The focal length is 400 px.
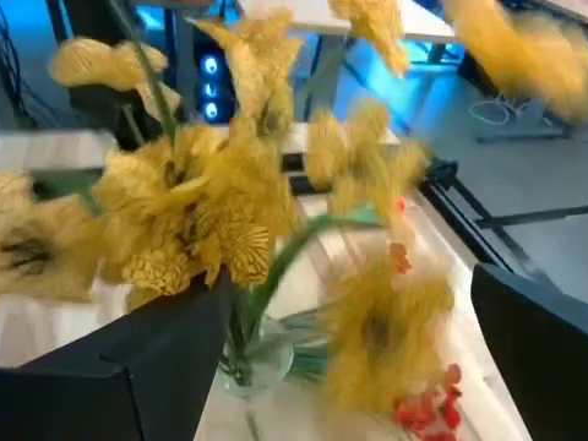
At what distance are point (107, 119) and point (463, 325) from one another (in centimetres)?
40.8

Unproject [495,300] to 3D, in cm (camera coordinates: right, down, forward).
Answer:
(4.8, 1.9, 9.1)

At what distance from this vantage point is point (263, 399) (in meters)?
0.33

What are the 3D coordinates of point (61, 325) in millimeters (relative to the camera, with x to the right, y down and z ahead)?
(-201, 91, 361)

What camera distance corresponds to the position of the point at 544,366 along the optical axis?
0.07 metres

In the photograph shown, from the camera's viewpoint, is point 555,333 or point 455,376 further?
point 455,376

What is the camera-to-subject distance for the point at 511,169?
7.582 ft

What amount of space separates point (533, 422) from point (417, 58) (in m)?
3.82

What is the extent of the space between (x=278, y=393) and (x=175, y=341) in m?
0.29

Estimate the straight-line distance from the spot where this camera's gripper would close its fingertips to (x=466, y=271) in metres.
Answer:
0.40

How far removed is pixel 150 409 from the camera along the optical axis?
0.07 m

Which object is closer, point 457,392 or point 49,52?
point 457,392

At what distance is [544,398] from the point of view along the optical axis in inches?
2.97

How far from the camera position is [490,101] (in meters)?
3.03

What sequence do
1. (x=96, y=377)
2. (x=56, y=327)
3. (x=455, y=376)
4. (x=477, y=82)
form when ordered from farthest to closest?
(x=477, y=82) > (x=56, y=327) > (x=455, y=376) > (x=96, y=377)

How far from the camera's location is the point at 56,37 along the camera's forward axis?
2414mm

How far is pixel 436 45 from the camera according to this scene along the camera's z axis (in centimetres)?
337.4

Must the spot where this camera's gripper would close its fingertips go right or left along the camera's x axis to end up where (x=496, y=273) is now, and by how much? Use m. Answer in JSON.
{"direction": "right", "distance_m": 0.031}

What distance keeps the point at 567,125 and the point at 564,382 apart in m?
3.45

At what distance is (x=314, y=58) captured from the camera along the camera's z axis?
1.48 meters

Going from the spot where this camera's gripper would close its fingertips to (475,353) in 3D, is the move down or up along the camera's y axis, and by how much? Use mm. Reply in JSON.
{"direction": "down", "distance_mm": 114}

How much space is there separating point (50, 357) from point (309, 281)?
0.37 meters

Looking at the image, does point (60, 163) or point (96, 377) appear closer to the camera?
point (96, 377)

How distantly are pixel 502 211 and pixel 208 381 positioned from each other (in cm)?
219.9

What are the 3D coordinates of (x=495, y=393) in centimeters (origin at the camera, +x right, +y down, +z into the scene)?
(18.5, 15.9, 35.0)

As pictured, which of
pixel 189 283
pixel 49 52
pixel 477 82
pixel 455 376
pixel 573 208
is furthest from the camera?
pixel 477 82

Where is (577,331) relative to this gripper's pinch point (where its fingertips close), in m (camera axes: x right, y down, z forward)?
(0.031, 0.002, -0.042)
